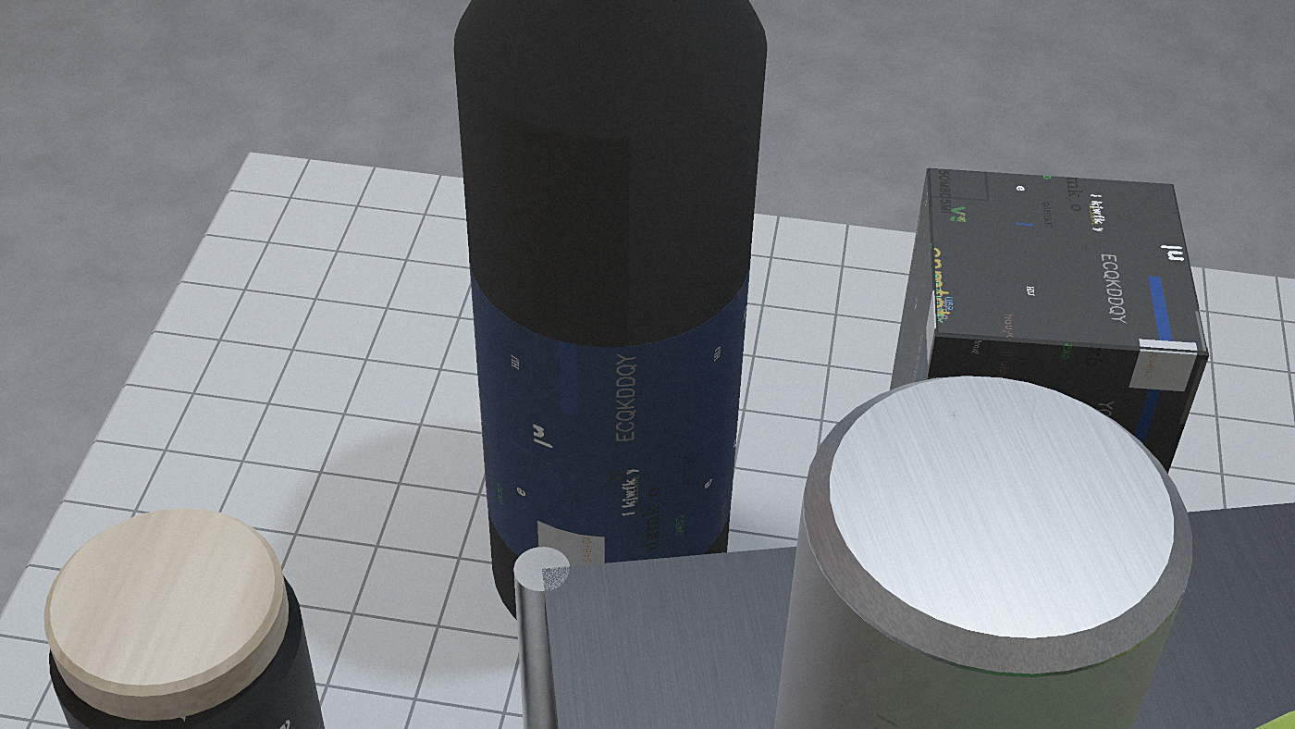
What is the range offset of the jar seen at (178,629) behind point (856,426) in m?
0.146 metres
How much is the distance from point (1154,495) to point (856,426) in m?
0.052 metres
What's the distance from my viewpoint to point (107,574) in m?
0.462 metres
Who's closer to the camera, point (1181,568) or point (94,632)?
Point (1181,568)
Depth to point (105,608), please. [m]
0.454 metres
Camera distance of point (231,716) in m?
0.453 metres
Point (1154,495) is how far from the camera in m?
0.294 metres
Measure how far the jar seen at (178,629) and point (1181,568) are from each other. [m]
0.269 metres
